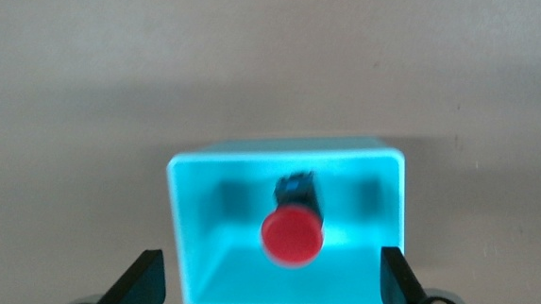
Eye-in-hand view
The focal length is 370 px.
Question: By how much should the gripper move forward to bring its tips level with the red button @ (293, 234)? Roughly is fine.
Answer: Around 5cm to go.

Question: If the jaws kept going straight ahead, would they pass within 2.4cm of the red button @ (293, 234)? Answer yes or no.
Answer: Yes.

